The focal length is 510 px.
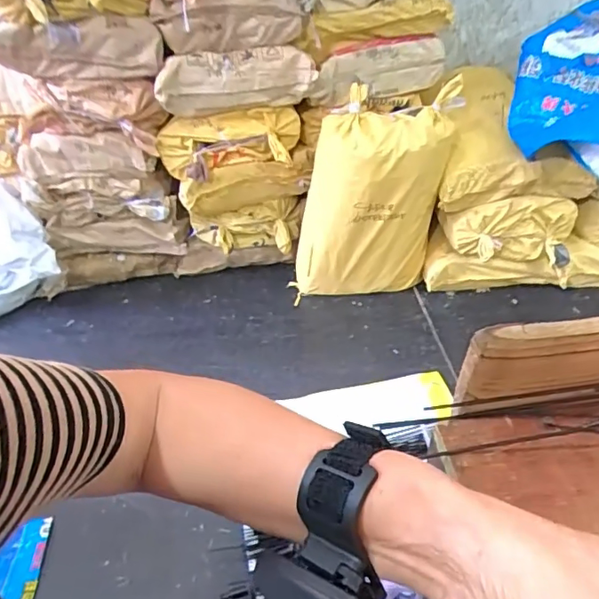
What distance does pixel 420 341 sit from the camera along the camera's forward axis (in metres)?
1.594

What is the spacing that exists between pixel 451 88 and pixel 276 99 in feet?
1.718

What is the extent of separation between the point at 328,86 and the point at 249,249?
24.85 inches

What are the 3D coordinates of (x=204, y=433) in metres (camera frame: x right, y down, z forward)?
(-0.054, 0.077, 0.295)

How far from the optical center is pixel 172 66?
148.9 cm

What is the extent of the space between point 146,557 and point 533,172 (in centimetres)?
140.0

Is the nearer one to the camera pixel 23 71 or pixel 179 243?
pixel 23 71

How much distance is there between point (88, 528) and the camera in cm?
113.8

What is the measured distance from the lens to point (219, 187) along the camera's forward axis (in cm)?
165.0

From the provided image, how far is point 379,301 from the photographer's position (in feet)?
5.812

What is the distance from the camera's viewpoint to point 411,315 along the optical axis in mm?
1704

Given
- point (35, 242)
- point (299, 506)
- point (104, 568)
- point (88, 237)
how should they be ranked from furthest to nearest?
point (88, 237)
point (35, 242)
point (104, 568)
point (299, 506)

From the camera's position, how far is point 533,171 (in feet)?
4.828

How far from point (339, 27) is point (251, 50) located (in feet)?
0.859

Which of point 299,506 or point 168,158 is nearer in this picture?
point 299,506

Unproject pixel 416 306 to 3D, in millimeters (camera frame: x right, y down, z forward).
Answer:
(398, 23, 1750)

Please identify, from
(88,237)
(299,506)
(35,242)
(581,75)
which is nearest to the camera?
(299,506)

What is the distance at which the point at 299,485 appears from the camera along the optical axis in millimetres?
255

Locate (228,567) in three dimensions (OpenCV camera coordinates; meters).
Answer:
(-0.145, 0.551, 1.056)

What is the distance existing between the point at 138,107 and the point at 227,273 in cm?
66.1

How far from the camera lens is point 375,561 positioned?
0.233 meters

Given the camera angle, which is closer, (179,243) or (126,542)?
(126,542)

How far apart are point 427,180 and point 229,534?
3.455ft
